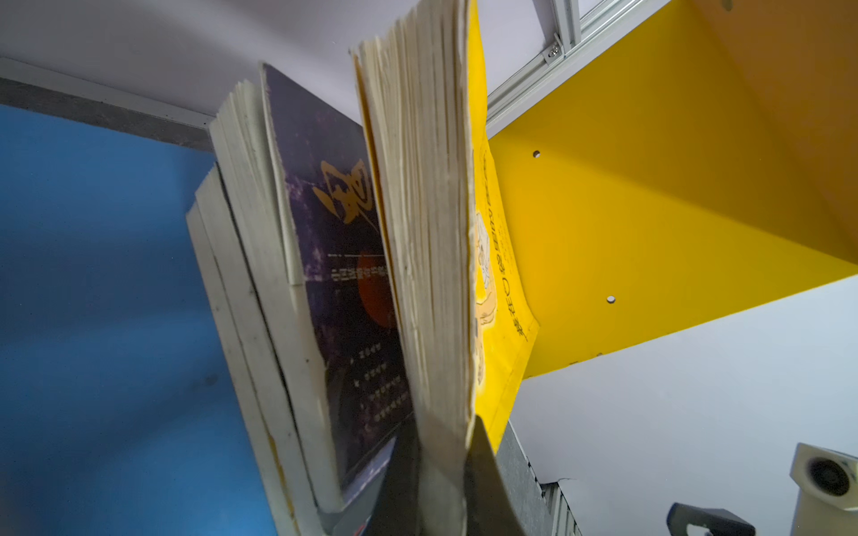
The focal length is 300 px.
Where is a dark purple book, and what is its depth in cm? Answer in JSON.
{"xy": [320, 142], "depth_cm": 12.8}
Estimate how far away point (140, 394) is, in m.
0.101
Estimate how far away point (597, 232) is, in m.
0.236
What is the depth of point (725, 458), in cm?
51.1
